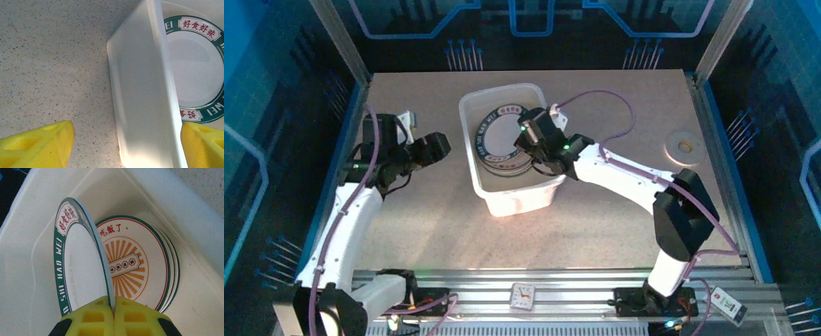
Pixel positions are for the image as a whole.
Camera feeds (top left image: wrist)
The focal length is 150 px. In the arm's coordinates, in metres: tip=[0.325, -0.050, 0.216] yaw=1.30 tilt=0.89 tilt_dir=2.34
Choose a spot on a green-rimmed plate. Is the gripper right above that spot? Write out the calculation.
Green-rimmed plate: pixel (195, 70)
Spot straight below the gripper: (64, 119)
Offset right in the picture: about 0.177 m
Offset up in the picture: about 0.082 m
Picture right, in the arm's axes = (cos(yaw), sin(yaw)) = (cos(1.30), sin(1.30)) = (0.267, 0.964)
Picture up, in the arm's axes = (-sin(yaw), cos(yaw)) = (-0.964, 0.267)
Move = offset right * picture right + offset up * picture up = 0.177 * (0.267, 0.964) + 0.082 * (-0.964, 0.267) = (-0.032, 0.193) m
Goal = tip + move = (0.325, -0.050) + (-0.032, 0.193) = (0.293, 0.143) m
Distance to move = sqrt((-0.032)^2 + 0.193^2) = 0.196 m
Lined up (within 0.02 m)? 0.196 >= 0.02, so no
